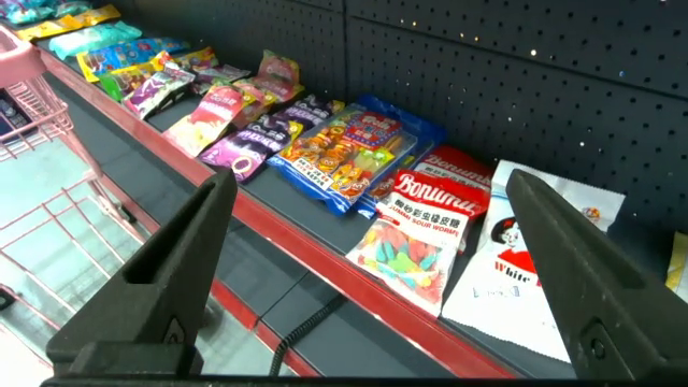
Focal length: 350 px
Between the spot at [114, 361] and the spot at [151, 77], which is further from where the shot was taken? Answer: the spot at [151, 77]
How far does the blue bag at [344, 151] lie from the point of view of this shot? Answer: 21.2 inches
For this photo, is the spot at [29, 282] or the spot at [488, 327] closer to the camera? Answer: the spot at [488, 327]
From where this photo was taken, how far away is the spot at [556, 287]? Answer: 3.9 inches
Please report the distance between the lens and the spot at [431, 147]. Answer: 22.8 inches
Estimate depth: the spot at [174, 183]. Answer: 44.8 inches
